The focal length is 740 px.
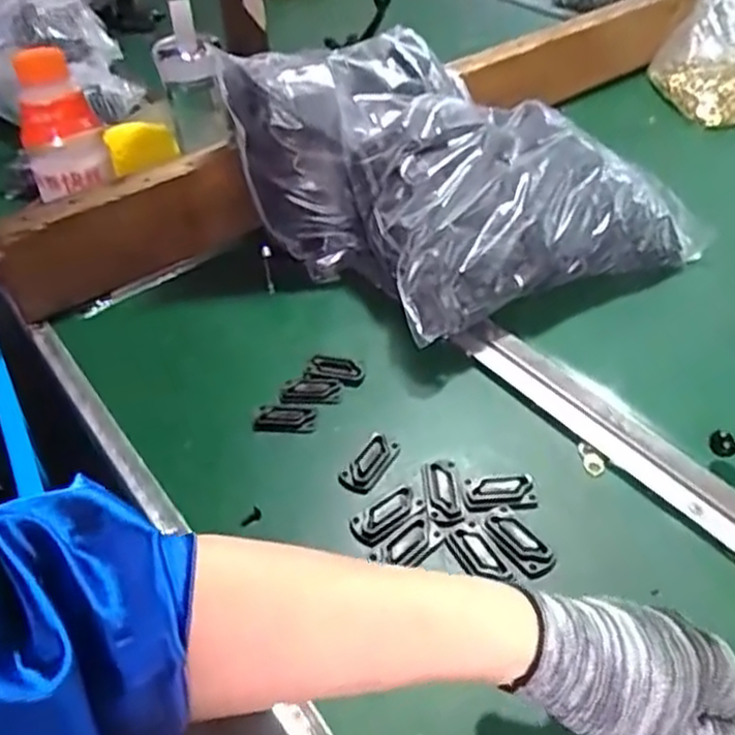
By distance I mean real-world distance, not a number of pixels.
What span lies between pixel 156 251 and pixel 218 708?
0.443 metres

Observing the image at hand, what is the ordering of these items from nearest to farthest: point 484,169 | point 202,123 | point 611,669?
point 611,669
point 484,169
point 202,123

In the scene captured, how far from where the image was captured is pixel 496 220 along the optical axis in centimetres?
58.7

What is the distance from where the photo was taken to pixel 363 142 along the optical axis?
2.042 ft

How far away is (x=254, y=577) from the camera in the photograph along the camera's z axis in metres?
0.324

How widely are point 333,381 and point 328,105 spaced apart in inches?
9.29

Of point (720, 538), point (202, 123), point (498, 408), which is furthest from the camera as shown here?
point (202, 123)

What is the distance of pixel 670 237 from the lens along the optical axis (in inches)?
25.30

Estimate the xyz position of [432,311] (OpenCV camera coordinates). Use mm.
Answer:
(48, -42, 546)

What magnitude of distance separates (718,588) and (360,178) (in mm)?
413

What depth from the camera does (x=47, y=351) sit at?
2.026 ft

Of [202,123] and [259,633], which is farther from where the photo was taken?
[202,123]

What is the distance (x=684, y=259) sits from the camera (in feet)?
2.165

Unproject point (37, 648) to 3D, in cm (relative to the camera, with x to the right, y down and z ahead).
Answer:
(-11.3, 9.6, 25.8)

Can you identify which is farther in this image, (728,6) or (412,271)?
(728,6)

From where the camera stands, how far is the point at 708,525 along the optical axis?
0.464 meters

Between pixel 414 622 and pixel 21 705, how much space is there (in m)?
0.151

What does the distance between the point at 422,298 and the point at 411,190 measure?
0.329ft

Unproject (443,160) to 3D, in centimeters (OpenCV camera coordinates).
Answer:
(6.4, -17.3, 60.7)

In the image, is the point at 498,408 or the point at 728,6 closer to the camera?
the point at 498,408

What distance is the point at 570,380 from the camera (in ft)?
1.833

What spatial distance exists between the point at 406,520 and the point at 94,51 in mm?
755

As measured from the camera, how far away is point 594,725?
1.023 feet
